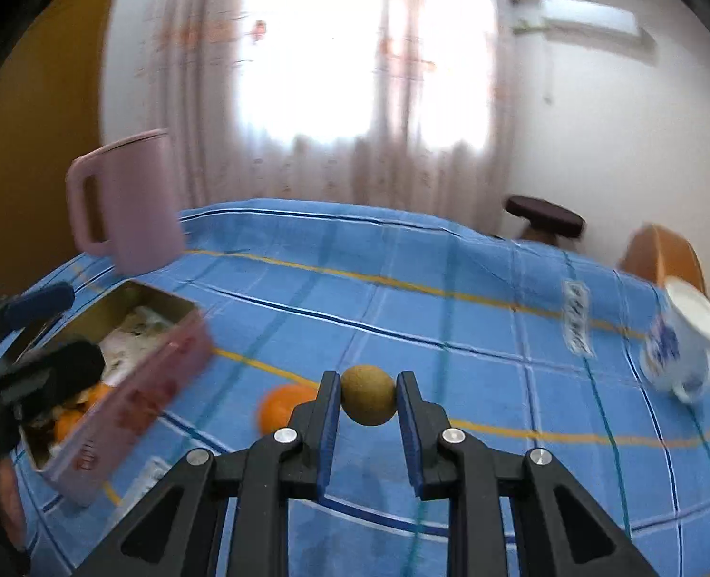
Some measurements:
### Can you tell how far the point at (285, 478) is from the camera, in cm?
6.4

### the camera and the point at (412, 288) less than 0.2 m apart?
no

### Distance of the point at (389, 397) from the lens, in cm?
11.9

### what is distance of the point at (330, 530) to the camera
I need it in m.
0.117

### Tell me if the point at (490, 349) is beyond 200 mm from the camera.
yes

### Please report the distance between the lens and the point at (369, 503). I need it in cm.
13.3

